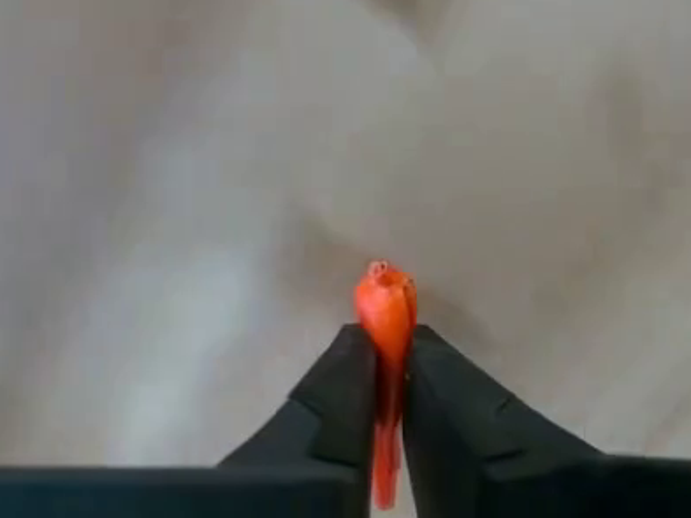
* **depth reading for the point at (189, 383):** 12.2 centimetres
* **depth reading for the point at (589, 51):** 10.2 centimetres
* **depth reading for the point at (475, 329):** 11.9 centimetres
